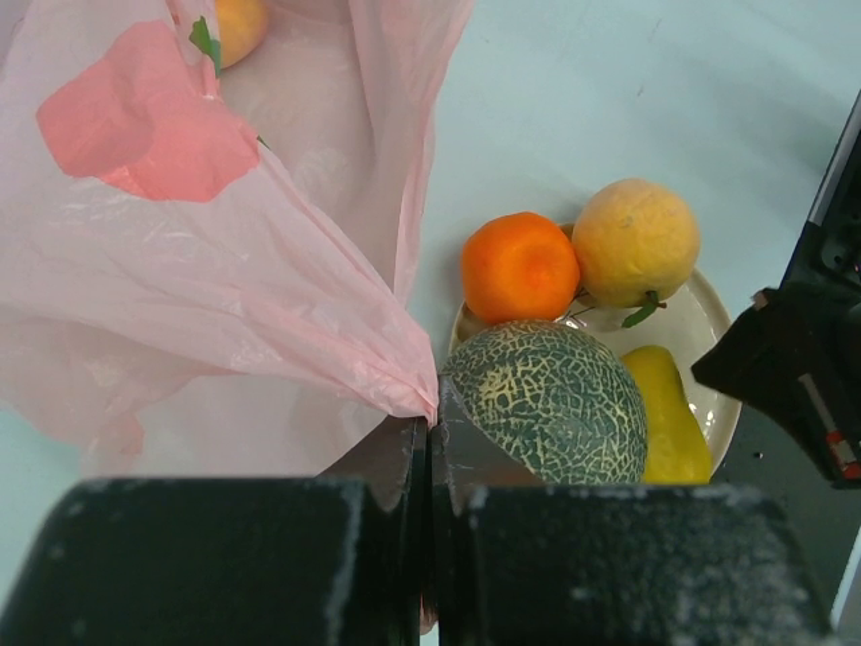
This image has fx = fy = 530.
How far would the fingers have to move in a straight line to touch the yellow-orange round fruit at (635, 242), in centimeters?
20.2 centimeters
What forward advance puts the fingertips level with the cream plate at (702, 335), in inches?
6.1 inches
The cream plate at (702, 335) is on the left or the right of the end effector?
Right
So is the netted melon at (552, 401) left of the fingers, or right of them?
Right
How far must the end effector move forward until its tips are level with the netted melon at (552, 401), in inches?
1.7 inches
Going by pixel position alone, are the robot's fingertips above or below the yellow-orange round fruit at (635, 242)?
Below
